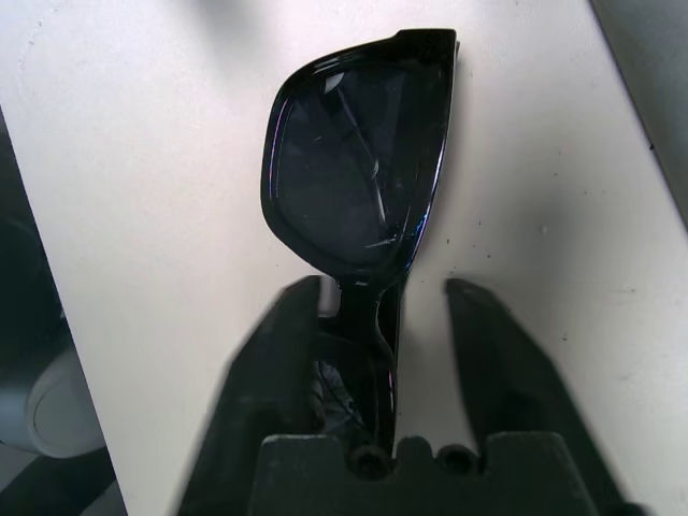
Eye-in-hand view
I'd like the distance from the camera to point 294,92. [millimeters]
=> Approx. 116 millimeters
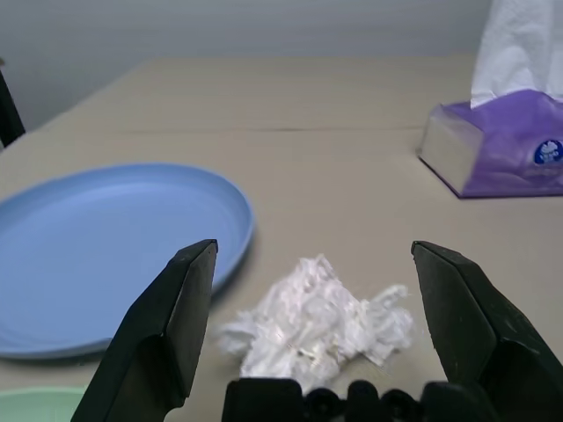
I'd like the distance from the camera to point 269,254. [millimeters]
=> Approx. 235 millimeters
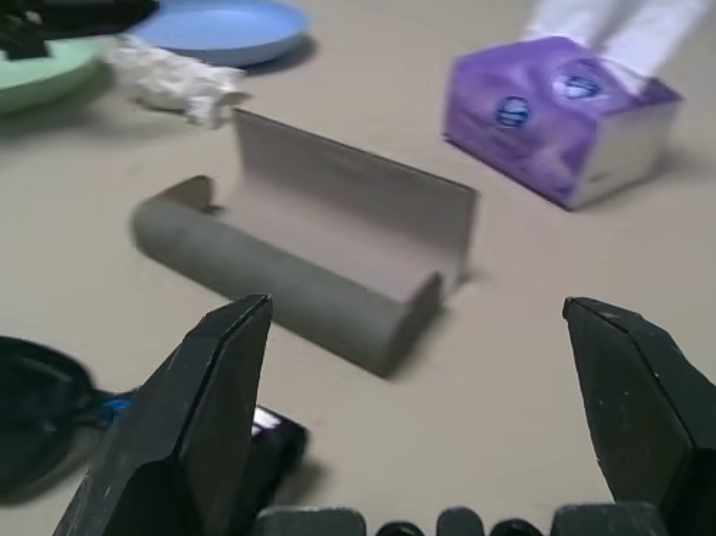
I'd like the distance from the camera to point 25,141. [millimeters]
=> Approx. 377 millimeters
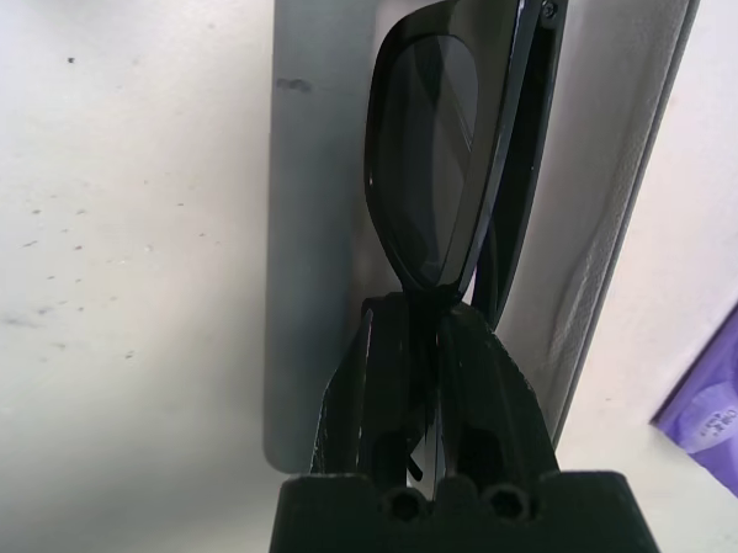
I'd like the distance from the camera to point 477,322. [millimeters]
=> Approx. 104 millimeters
